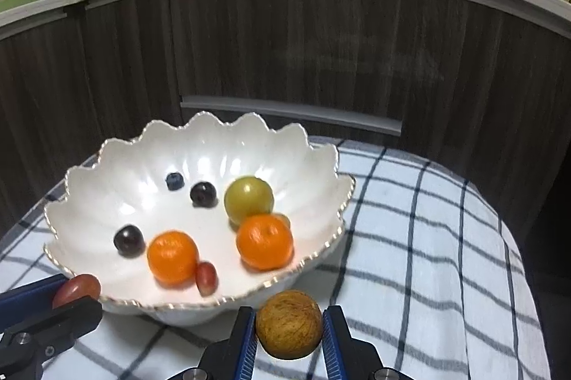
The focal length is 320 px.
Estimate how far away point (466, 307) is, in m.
0.240
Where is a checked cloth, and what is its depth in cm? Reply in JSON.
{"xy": [416, 245], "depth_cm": 30.5}
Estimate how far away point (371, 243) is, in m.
0.311
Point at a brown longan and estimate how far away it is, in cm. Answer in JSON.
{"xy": [289, 325], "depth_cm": 10.6}
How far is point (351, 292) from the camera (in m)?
0.265
